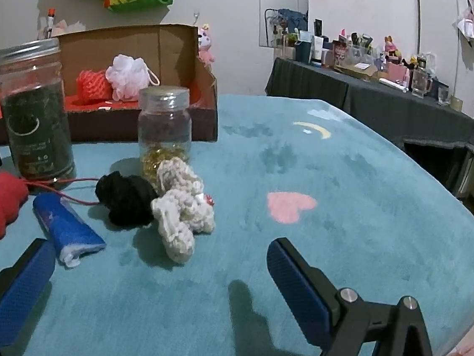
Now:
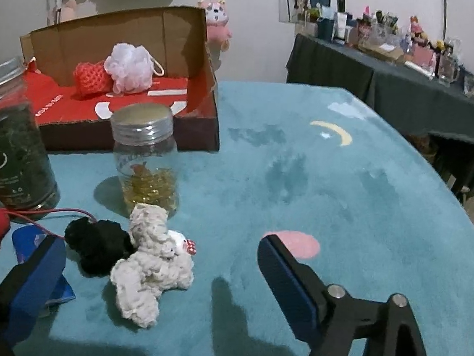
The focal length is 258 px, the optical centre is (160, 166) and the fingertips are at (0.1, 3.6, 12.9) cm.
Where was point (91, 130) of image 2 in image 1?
[104, 118]
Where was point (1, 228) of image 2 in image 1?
[21, 195]
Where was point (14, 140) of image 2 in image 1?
[47, 107]
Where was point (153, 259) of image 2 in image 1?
[186, 194]
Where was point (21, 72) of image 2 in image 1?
[57, 50]
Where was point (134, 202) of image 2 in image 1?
[154, 168]
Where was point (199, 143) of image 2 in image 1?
[200, 132]
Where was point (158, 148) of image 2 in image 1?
[176, 117]
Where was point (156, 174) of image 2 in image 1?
[171, 147]
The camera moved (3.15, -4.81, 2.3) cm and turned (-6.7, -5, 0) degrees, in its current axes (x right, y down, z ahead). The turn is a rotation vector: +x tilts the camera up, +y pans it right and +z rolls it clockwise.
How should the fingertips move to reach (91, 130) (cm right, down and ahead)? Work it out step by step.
Same point in image 1: (104, 118)
Lens distortion: small
Corrected for the turn = (104, 118) rotated by (6.7, 5, 0) degrees = (126, 87)
Parallax in y = 87 - 130 = -43 px
Pixels from centre = 87 - 166 = -79 px
Depth = (focal length * move down - pixels from centre * move ahead) / parallax = (258 * (-4.81) - (-79) * 2.3) / (-43) = (-1240.98 - (-181.7)) / (-43) = -1059.28 / (-43) = 24.6 cm
Right of the camera: about -6.8 cm
Down from the camera: about -3.6 cm
From the fingertips = (right, down, depth) - fingertips = (-6.8, -3.6, 24.6) - (0.1, 3.6, 12.9) = (-6.9, -7.2, 11.7) cm
Is that point where the fingertips would close? no
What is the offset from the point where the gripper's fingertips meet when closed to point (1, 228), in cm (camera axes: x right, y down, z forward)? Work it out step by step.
Same point in image 1: (21, 195)
Lens distortion: too large to triangulate
Estimated depth: about 17.3 cm
Right of the camera: about -12.7 cm
Down from the camera: about 4.9 cm
From the fingertips = (right, down, depth) - fingertips = (-12.7, 4.9, 17.3) - (0.1, 3.6, 12.9) = (-12.8, 1.3, 4.4) cm
Is that point where the fingertips would close? no
